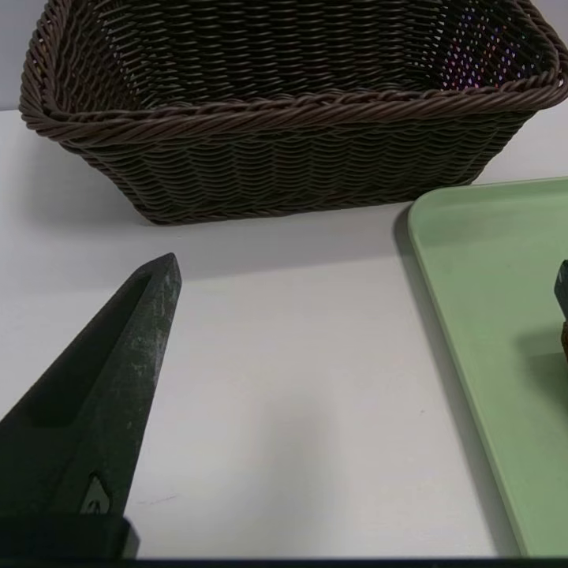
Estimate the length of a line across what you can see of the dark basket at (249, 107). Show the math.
True span ≈ 26.6 cm
Edges: (21, 111), (535, 111)
Span in pixels = 535 - 21 = 514 px
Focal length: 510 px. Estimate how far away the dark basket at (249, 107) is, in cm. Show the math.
Depth = focal length × true span / span in pixels = 510 × 26.6 / 514 = 26.4 cm
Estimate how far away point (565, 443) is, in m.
0.243
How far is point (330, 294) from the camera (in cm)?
30.5
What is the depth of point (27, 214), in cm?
34.7
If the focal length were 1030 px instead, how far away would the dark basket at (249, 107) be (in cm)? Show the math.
Depth = focal length × true span / span in pixels = 1030 × 26.6 / 514 = 53.3 cm
